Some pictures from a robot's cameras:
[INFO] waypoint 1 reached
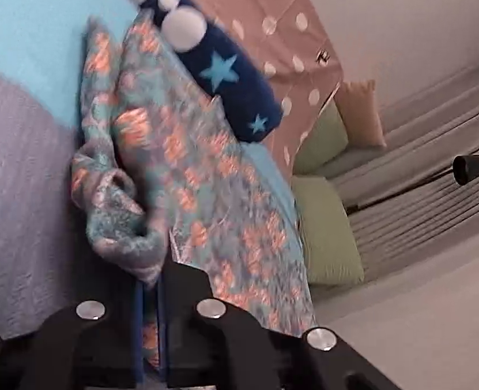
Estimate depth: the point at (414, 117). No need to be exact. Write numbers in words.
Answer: One hundred eighty centimetres.
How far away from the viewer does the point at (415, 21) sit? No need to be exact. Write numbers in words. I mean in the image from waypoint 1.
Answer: One hundred fifty-one centimetres.
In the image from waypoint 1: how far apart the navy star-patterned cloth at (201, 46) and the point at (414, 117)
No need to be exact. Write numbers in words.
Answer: One hundred seventy-two centimetres.
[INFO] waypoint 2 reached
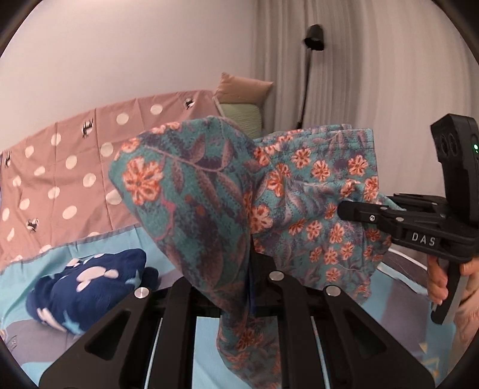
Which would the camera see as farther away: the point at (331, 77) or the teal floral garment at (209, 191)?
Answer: The point at (331, 77).
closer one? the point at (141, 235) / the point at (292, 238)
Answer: The point at (292, 238).
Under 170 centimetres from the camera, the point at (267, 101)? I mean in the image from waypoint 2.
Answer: Yes.
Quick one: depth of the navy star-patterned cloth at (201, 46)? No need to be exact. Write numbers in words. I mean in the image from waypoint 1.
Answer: Forty-six centimetres.
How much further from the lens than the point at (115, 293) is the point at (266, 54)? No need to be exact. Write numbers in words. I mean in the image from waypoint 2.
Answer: Eighty-eight centimetres.
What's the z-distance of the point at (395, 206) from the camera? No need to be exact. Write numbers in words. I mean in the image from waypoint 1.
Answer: One hundred sixty centimetres.
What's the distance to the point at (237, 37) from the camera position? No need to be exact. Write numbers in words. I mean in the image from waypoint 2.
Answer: One hundred five centimetres.
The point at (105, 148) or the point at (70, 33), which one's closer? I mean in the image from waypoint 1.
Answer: The point at (105, 148).
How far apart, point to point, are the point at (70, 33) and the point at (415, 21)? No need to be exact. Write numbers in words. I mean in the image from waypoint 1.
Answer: One hundred eighty-four centimetres.
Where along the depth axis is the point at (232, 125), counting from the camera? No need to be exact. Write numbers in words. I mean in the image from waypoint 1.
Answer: Fifty-one centimetres.
